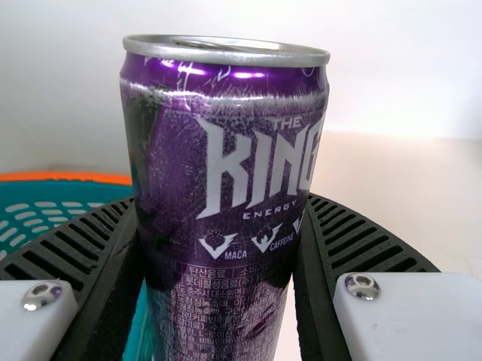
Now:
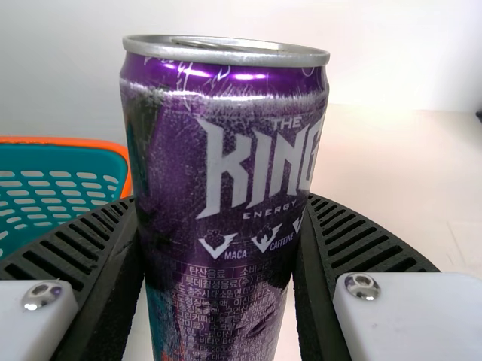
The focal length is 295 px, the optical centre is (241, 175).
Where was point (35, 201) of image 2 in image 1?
[48, 227]
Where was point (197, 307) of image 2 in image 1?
moved
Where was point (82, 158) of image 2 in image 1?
[94, 192]
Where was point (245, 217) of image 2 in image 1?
moved
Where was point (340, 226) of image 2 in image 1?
on the gripper
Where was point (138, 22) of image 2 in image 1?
hidden
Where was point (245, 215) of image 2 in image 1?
moved
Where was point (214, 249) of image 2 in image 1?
moved
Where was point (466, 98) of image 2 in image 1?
out of view
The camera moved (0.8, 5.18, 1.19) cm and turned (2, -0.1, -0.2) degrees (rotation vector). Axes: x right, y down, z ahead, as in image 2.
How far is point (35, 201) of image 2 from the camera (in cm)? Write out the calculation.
In image 1: (48, 227)
Lens distortion: small
Without the rotation = (48, 227) rotated by (-2, 0.1, 0.2) degrees = (47, 237)
Disparity in y = 237 - 201 = 36 px
Pixels from centre = 237 - 175 = 62 px
Depth = (focal length * move down - pixels from centre * move ahead) / disparity = (295 * 5.18 - 62 * 1.19) / 36 = (1528.1 - 73.78) / 36 = 1454.32 / 36 = 40.4 cm
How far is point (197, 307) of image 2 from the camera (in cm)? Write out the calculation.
In image 1: it moved, so can't triangulate
Depth by eye ≈ 9.0 cm
